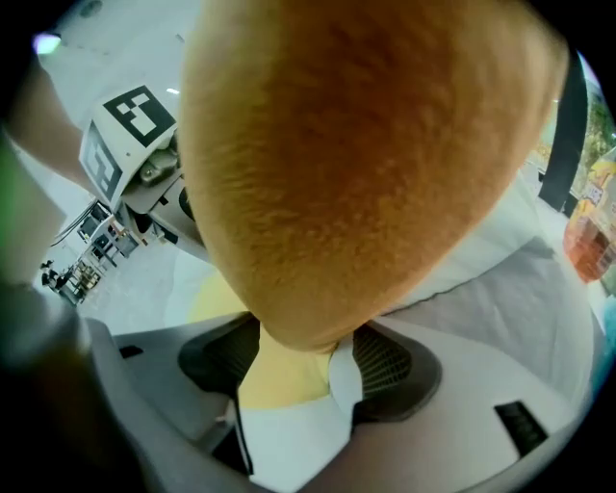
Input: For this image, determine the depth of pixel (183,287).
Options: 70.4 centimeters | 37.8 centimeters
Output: 37.8 centimeters
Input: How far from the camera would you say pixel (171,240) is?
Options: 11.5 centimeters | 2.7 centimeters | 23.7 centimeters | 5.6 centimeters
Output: 11.5 centimeters
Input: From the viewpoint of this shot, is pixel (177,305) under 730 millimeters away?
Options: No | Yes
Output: Yes
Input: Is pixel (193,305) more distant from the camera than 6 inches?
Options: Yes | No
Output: Yes
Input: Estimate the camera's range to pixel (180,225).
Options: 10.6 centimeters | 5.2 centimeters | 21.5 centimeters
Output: 10.6 centimeters
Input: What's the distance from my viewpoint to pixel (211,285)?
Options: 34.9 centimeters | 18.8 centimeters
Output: 34.9 centimeters
